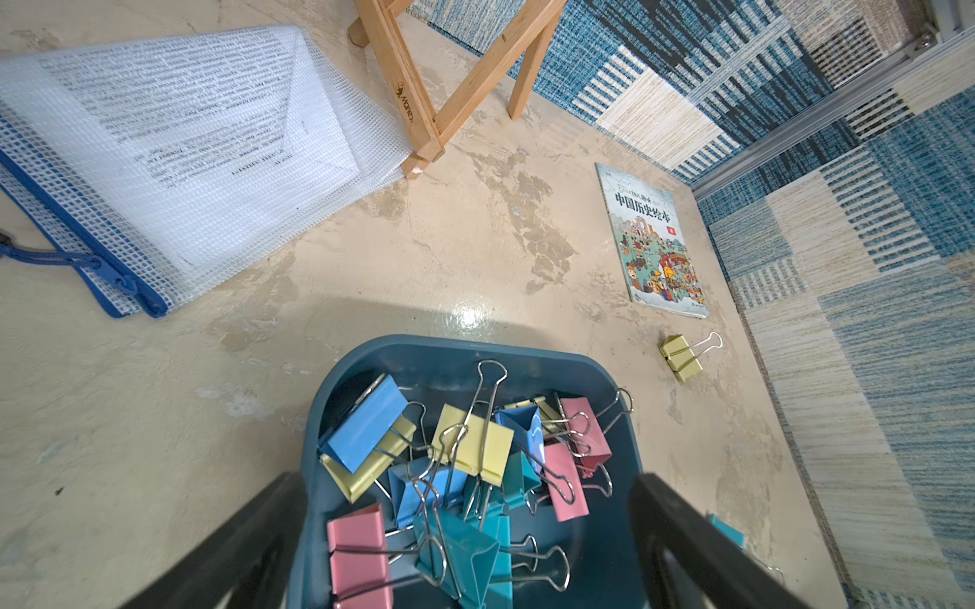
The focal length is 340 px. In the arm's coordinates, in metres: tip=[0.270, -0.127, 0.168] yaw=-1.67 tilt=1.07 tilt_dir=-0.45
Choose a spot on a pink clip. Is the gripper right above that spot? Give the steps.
Pink clip: pixel (360, 572)
Going straight down, the gripper lands at: (351, 492)
Error right in the image ≈ 0.014 m
Error up in the image ≈ -0.036 m
Image right, in the arm's axes = (cos(yaw), sin(yaw)) = (cos(-1.67), sin(-1.67)) = (-0.099, -0.995)
Image up, in the arm's axes = (-sin(yaw), cos(yaw)) = (0.995, -0.099)
Move = error right * image right + error up * image up = 0.014 * (-0.099, -0.995) + (-0.036) * (0.995, -0.099) = (-0.037, -0.010) m
New position = tip + move = (0.270, -0.127) + (-0.037, -0.010) = (0.233, -0.137) m
Distance to move = sqrt((-0.037)^2 + (-0.010)^2) = 0.038 m
Lined up (within 0.02 m)? 0.038 >= 0.02, so no
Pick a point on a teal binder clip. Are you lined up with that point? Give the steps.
Teal binder clip: pixel (472, 548)
Going straight down, the gripper lands at: (351, 492)
Error right in the image ≈ 0.065 m
Error up in the image ≈ -0.026 m
Image right, in the arm's axes = (cos(yaw), sin(yaw)) = (cos(-1.67), sin(-1.67)) = (-0.099, -0.995)
Image up, in the arm's axes = (-sin(yaw), cos(yaw)) = (0.995, -0.099)
Move = error right * image right + error up * image up = 0.065 * (-0.099, -0.995) + (-0.026) * (0.995, -0.099) = (-0.032, -0.062) m
New position = tip + move = (0.270, -0.127) + (-0.032, -0.062) = (0.238, -0.189) m
Distance to move = sqrt((-0.032)^2 + (-0.062)^2) = 0.070 m
Lined up (within 0.02 m)? 0.070 >= 0.02, so no
